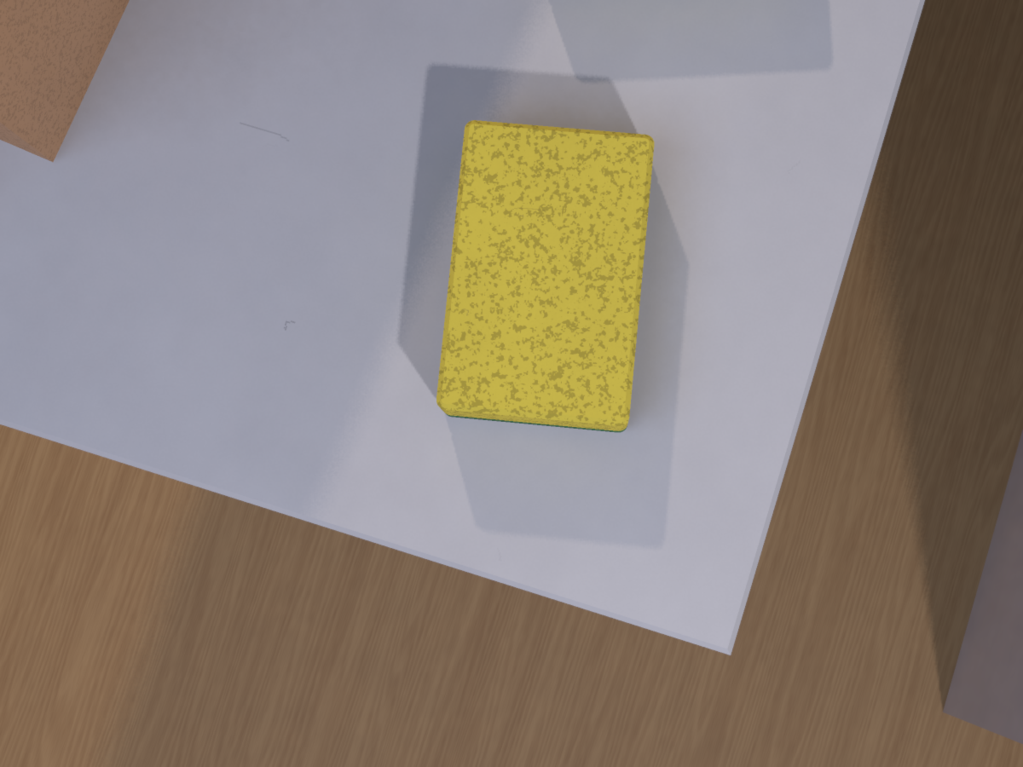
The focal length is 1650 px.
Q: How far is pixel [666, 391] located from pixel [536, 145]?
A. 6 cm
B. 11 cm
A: B
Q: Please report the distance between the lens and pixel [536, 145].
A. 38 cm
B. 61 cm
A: B
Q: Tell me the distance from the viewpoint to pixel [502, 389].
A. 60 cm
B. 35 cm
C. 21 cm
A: A
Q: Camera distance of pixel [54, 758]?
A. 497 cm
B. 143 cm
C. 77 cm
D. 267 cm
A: B
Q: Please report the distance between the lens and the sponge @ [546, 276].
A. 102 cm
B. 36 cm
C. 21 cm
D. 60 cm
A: D
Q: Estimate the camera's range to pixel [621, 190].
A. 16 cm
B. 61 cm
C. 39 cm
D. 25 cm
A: B
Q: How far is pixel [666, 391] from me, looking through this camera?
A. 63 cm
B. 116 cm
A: A
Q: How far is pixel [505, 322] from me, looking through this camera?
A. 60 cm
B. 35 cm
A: A
